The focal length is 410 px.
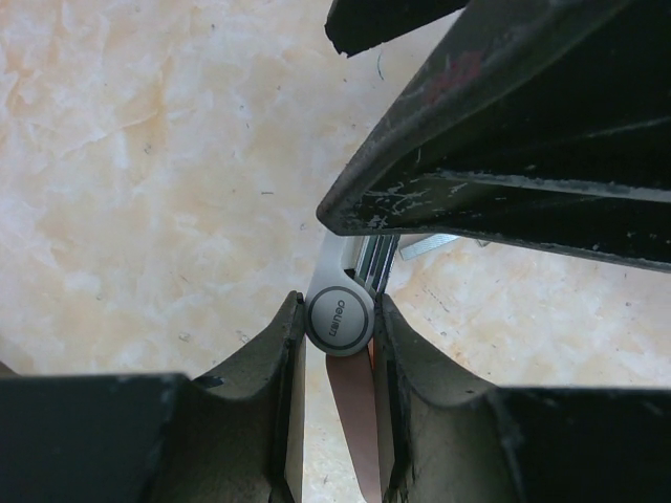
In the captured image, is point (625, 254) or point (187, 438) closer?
point (187, 438)

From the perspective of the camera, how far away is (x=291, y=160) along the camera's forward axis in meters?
0.252

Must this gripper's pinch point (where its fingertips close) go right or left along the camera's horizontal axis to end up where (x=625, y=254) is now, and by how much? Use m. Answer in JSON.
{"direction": "right", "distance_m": 0.051}

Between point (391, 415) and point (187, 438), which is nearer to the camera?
point (187, 438)

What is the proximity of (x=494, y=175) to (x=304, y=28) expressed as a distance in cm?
22.7

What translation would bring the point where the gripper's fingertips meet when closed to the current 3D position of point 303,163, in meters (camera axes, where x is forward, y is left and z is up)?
(0.103, 0.024, 0.073)

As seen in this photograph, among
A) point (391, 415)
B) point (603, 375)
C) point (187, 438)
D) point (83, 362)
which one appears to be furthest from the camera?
point (83, 362)

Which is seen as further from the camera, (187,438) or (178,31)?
(178,31)

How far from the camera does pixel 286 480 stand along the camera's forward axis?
0.079 meters

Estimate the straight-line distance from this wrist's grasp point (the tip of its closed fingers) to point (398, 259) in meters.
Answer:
0.105

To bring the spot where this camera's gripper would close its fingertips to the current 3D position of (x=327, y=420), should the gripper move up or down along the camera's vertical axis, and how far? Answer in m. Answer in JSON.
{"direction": "down", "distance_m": 0.085}

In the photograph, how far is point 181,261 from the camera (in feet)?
0.849

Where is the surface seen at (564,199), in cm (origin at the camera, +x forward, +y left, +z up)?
(7.8, -4.3, 1.0)

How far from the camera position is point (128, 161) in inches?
10.26

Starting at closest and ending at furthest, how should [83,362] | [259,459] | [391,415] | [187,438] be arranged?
[187,438], [259,459], [391,415], [83,362]

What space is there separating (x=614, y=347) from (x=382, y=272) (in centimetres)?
18.4

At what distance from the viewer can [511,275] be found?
243 millimetres

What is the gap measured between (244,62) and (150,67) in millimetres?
62

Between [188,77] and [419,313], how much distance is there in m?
0.207

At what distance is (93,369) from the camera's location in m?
0.264

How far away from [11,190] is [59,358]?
116mm

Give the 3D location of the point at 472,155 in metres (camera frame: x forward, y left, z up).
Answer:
(0.067, -0.022, 0.016)

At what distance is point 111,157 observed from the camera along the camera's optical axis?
0.261m

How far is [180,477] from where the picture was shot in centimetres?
3.9

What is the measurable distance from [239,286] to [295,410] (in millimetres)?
173

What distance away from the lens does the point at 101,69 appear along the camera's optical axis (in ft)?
0.857

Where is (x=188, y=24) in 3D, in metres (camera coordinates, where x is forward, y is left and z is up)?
(0.256, 0.097, 0.144)
